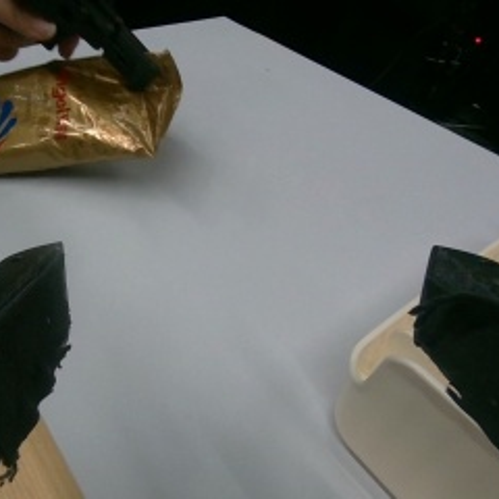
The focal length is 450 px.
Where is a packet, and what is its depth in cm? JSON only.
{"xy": [48, 117], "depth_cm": 34.4}
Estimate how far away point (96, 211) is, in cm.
34.4
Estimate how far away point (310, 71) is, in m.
0.58
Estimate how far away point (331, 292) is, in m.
0.31
